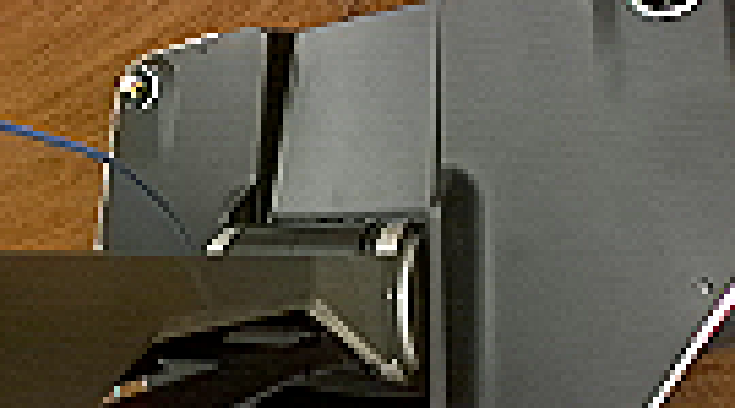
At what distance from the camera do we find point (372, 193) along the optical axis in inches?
18.91

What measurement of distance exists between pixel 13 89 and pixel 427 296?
1010 mm

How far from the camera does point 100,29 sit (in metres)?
0.908

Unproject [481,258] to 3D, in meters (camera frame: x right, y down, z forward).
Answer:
(0.091, 0.044, 0.399)

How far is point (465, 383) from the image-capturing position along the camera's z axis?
378 millimetres

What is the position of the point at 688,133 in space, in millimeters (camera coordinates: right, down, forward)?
(231, -51, 373)

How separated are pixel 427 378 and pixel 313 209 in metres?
0.208

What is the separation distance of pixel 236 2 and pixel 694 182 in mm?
702

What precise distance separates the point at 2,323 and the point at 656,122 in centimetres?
41.4

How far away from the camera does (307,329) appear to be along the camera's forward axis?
0.286 metres

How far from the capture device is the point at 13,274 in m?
0.125

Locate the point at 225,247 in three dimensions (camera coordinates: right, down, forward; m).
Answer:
(-0.115, 0.035, 0.392)

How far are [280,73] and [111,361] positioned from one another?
449 millimetres

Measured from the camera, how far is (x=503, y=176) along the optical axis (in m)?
0.411

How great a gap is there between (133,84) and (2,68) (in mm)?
646

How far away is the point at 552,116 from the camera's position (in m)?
0.409

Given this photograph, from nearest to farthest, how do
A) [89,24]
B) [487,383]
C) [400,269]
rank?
[400,269], [487,383], [89,24]

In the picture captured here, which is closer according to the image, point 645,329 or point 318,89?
point 645,329

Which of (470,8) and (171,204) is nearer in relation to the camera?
(470,8)

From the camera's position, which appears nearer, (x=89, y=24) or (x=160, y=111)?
(x=160, y=111)

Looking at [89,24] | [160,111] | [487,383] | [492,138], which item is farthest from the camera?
[89,24]

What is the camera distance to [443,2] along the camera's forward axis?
18.34 inches

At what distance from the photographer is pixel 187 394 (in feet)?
0.616
